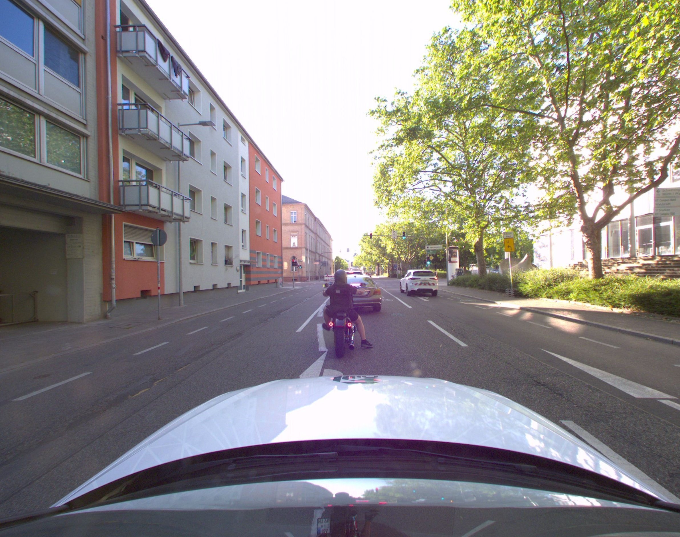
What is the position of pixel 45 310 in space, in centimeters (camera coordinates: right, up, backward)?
(-960, -135, -949)

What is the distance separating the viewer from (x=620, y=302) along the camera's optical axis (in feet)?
29.0

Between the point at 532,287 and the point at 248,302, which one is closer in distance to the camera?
the point at 532,287

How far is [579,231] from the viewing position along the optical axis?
1104 cm

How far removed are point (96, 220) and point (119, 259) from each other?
1.44 metres

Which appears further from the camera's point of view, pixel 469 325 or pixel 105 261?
pixel 105 261

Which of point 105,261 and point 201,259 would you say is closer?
point 105,261

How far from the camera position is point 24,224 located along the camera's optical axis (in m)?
8.15

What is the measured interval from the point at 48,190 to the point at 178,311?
5939 mm

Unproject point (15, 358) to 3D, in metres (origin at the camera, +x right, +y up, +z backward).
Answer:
(-6.45, -1.77, -5.80)

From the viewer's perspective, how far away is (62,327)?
852cm

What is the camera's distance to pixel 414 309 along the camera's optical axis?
35.3 feet

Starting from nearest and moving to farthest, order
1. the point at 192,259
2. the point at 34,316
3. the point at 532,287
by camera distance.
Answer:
the point at 34,316 → the point at 532,287 → the point at 192,259

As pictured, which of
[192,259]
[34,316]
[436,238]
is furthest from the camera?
[436,238]

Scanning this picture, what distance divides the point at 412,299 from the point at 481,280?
7342 mm

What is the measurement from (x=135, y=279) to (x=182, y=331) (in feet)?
15.0

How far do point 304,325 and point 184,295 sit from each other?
9.18 meters

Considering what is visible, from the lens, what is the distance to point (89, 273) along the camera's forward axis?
9.40 metres

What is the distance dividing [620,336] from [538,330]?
165 centimetres

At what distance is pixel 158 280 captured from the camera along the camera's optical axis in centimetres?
1231

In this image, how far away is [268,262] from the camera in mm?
27525

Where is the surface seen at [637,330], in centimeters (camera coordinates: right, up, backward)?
(726, -149, -639)

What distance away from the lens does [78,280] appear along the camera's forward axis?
9.26 meters
